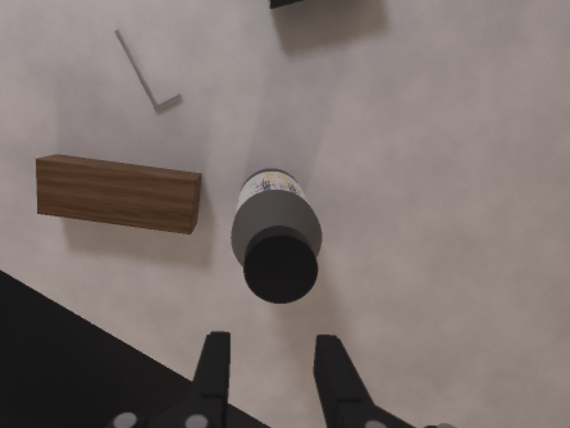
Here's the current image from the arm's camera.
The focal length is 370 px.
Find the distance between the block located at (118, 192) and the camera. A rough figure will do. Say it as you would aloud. twenty-three centimetres
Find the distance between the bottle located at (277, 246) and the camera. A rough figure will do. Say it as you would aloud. fifteen centimetres
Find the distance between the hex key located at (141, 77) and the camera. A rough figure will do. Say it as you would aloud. twenty-four centimetres
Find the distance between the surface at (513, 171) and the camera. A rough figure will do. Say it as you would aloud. twenty-eight centimetres
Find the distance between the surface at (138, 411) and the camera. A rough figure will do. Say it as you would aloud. one hundred forty-one centimetres
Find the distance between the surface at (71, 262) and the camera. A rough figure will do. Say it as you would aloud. twenty-seven centimetres
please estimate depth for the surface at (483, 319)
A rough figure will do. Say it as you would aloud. thirty-one centimetres
